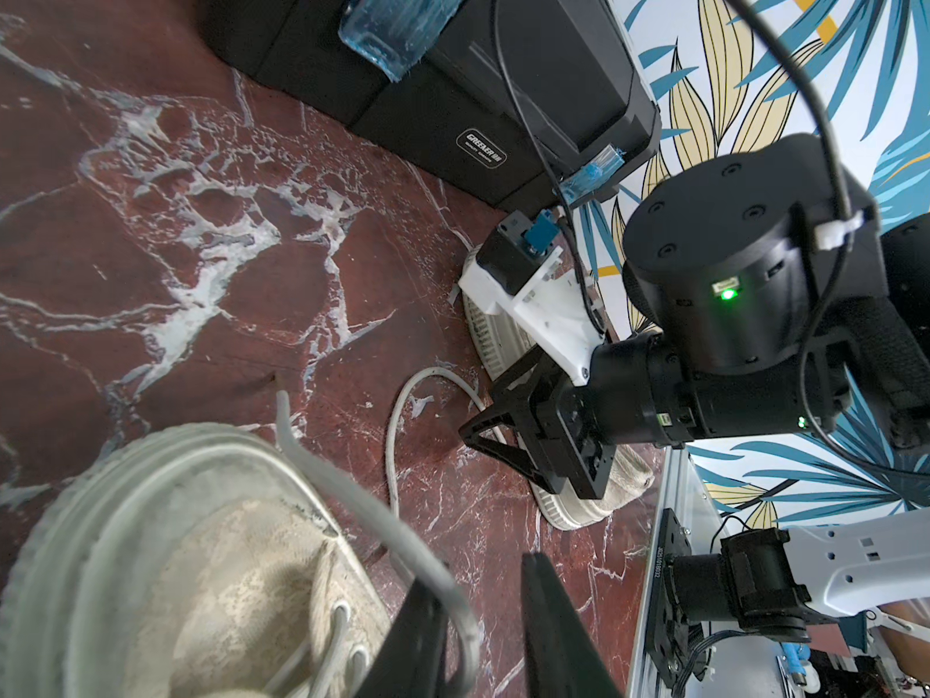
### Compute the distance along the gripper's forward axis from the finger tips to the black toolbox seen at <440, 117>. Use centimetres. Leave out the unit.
29.4

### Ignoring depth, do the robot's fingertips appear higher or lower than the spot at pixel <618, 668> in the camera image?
Higher.

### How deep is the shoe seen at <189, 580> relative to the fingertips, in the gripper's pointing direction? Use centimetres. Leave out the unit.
1.4

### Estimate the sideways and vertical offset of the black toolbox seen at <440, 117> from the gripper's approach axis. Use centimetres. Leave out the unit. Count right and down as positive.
[-3.4, -10.0]

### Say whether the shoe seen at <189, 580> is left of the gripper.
Yes.

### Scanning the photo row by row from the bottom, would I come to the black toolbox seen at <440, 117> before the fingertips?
No.

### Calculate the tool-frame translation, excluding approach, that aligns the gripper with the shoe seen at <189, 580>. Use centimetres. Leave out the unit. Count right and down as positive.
[-9.0, 2.4]

